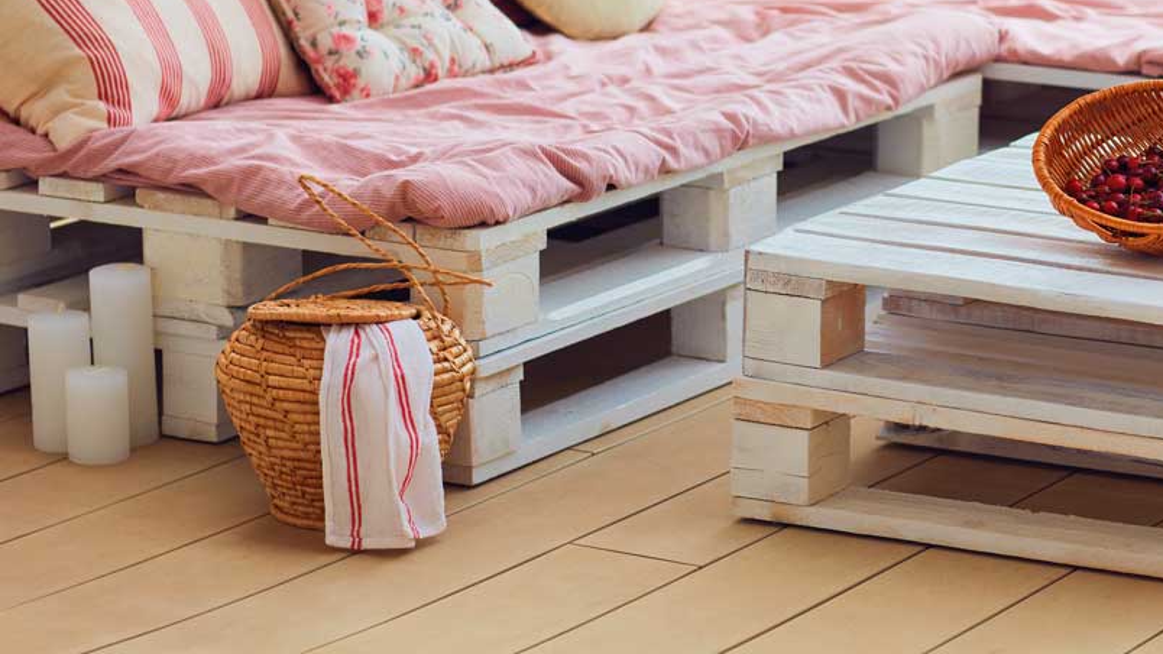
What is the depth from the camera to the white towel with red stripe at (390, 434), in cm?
411.3
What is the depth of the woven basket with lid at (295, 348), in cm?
418.9
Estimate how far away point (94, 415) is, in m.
4.532
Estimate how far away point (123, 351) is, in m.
4.599
